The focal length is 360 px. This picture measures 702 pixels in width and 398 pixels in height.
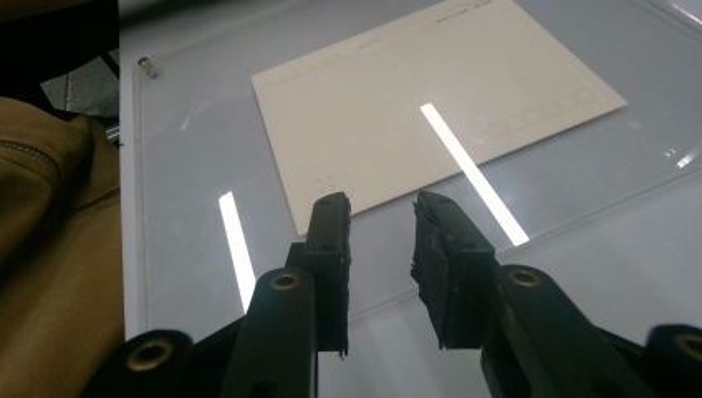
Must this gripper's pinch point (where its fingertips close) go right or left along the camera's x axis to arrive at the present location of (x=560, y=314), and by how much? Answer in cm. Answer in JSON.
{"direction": "right", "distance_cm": 2.7}

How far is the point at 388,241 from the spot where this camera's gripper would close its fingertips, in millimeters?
107

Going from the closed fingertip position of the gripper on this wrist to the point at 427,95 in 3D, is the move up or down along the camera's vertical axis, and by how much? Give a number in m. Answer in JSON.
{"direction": "up", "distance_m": 0.087}

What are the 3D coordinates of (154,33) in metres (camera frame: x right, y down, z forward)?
(-0.204, -0.174, 0.374)

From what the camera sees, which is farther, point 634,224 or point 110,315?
point 110,315

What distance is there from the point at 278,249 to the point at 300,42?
0.665ft

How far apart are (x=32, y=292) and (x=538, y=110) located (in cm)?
38.2

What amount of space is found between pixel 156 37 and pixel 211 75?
101 mm

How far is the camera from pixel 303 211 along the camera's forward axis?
238 millimetres

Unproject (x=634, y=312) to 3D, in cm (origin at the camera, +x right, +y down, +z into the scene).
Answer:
(13.8, 5.4, 17.2)

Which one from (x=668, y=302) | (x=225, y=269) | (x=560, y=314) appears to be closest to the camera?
(x=560, y=314)

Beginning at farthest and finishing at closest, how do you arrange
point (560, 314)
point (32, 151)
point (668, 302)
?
point (32, 151), point (668, 302), point (560, 314)

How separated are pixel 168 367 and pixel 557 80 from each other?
287mm

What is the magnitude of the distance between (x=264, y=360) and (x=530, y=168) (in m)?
0.215

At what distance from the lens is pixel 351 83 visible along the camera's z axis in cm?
29.0

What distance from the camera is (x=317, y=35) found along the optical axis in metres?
0.329

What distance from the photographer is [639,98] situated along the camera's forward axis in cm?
23.4

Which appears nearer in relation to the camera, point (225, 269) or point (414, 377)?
point (414, 377)

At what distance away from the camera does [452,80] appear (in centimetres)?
27.2

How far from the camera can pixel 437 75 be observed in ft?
0.910

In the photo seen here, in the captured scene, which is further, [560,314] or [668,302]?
[668,302]

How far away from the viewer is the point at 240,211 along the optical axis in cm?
25.0

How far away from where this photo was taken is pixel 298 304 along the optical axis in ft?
0.211

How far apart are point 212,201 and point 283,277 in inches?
8.09

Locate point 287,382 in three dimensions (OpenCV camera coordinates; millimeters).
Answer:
(-9, 25, 49)

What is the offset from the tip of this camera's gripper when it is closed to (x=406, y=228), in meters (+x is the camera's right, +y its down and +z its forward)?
(0.026, 0.009, 0.107)

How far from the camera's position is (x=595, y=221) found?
0.198 meters
